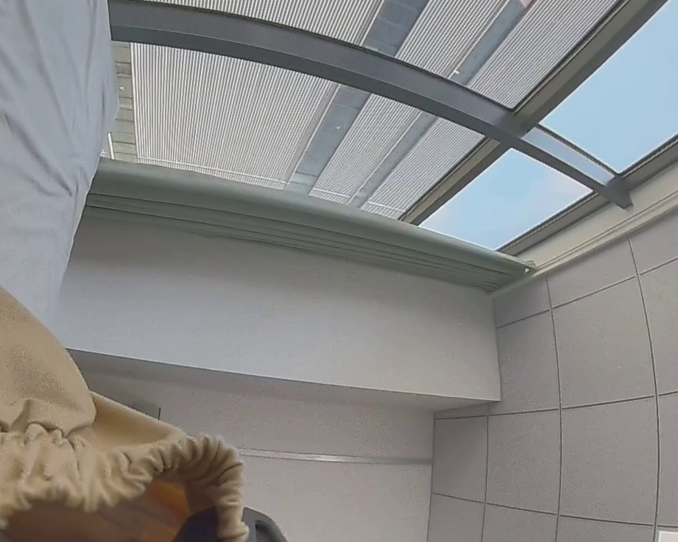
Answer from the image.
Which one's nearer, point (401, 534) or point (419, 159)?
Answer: Point (419, 159)
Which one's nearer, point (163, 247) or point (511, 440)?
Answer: Point (163, 247)
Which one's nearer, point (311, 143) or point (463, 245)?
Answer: Point (311, 143)
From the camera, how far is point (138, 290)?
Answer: 1.8 metres
